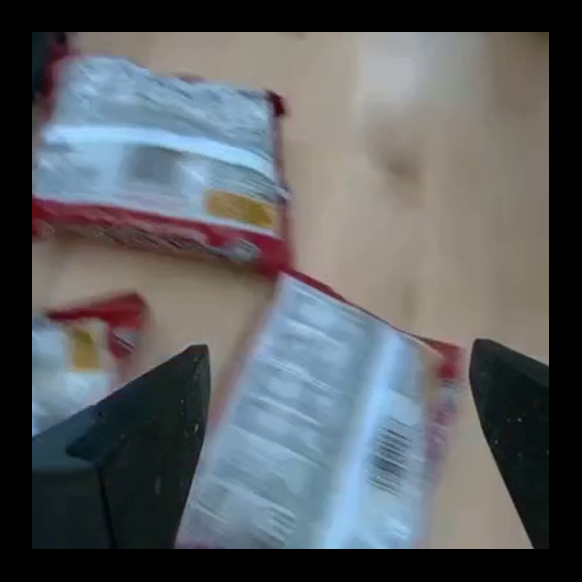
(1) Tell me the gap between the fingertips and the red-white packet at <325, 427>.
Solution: 3.4 inches.
